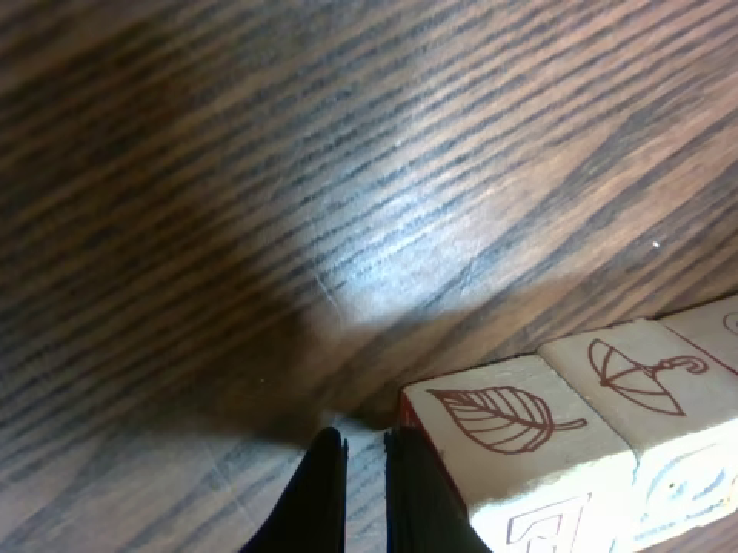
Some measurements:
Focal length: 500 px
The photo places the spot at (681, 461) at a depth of nine centimetres.
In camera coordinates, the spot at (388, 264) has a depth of eight centimetres.
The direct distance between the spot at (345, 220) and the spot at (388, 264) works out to one centimetre.
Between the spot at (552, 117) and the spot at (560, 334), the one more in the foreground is the spot at (552, 117).
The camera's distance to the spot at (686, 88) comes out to nine centimetres.
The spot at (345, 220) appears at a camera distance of eight centimetres.
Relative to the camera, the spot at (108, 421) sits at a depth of eight centimetres.
